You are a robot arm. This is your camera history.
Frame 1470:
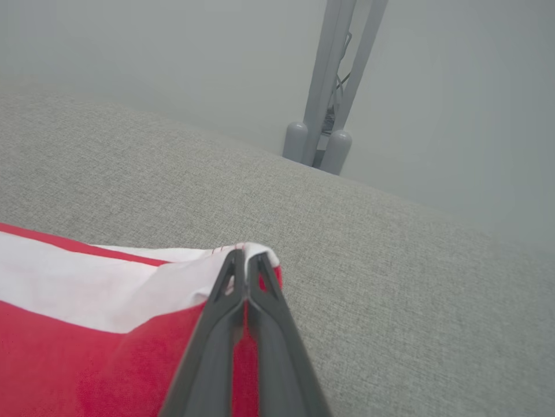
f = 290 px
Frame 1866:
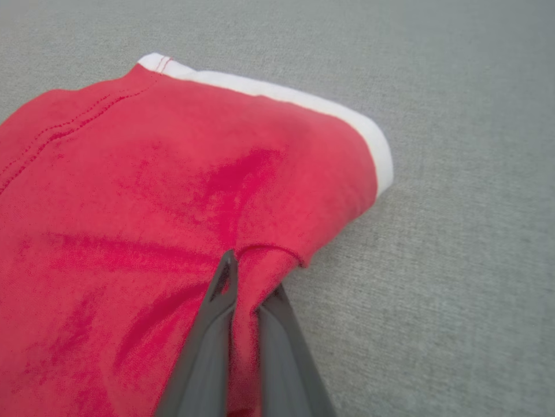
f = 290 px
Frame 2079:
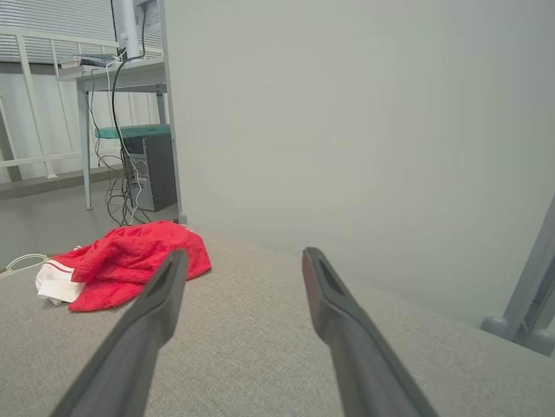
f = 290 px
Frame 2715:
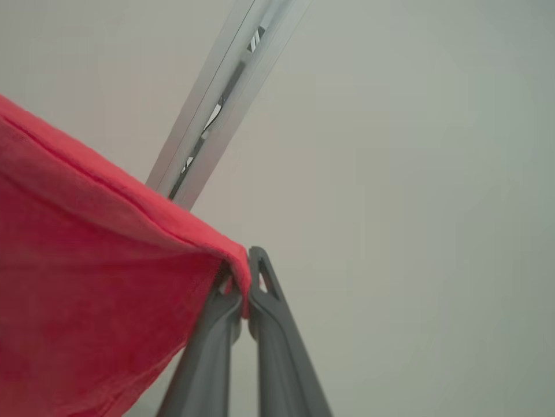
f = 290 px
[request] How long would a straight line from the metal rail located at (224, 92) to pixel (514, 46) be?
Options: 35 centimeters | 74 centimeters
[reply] 35 centimeters
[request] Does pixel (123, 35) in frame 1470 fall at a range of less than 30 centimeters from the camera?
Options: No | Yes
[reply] No
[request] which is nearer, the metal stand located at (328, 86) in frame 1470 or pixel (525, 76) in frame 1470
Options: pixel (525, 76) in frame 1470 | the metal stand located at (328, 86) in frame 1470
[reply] pixel (525, 76) in frame 1470
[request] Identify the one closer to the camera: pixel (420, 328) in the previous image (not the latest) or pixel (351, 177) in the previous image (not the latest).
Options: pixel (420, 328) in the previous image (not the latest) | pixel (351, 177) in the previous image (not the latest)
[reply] pixel (420, 328) in the previous image (not the latest)
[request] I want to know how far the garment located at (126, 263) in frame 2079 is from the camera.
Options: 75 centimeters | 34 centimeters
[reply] 34 centimeters
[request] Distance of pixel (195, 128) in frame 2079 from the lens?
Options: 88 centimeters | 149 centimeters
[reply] 88 centimeters
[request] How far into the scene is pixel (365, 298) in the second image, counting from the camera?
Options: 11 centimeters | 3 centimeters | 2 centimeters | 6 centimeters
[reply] 11 centimeters
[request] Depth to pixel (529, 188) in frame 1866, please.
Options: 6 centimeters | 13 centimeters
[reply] 13 centimeters
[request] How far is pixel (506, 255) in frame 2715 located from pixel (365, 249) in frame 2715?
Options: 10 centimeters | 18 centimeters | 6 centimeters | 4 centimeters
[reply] 18 centimeters
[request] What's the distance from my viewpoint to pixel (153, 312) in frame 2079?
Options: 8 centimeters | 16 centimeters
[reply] 8 centimeters
